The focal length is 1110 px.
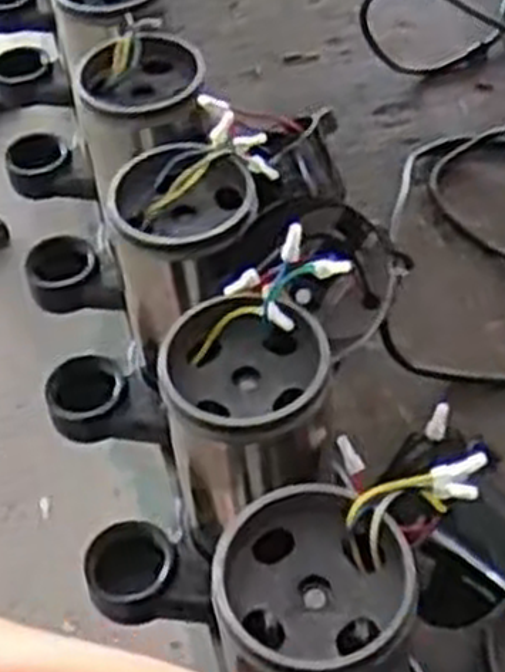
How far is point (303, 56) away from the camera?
1.058m

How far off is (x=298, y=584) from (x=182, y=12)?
2.347ft

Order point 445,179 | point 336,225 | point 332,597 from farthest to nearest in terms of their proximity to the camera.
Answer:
point 445,179 > point 336,225 > point 332,597

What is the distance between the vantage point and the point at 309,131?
0.739 metres

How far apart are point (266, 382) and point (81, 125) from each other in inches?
17.66

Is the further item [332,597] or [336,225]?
[336,225]

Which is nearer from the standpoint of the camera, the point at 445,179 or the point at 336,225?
the point at 336,225

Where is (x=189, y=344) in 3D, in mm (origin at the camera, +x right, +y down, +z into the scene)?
(-35, 4, 619)

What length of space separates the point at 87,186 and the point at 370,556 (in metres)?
0.499

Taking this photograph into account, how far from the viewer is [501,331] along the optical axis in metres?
0.820

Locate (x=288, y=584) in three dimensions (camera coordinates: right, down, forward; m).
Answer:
(0.016, 0.115, 0.529)

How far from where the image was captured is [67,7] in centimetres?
83.2

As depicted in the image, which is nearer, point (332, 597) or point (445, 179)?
point (332, 597)

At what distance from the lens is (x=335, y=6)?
1126mm

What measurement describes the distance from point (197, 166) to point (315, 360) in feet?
0.553

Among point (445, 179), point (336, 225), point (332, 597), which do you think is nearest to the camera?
point (332, 597)

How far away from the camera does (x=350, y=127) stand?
3.165ft

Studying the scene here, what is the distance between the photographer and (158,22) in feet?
2.640

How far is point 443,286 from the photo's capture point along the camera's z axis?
85.2 cm

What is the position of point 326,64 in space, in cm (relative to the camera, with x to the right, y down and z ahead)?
(7.1, -25.9, 104.5)

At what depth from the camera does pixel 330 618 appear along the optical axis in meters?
0.517

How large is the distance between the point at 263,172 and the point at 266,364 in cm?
15.1

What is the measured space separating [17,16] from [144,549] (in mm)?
590
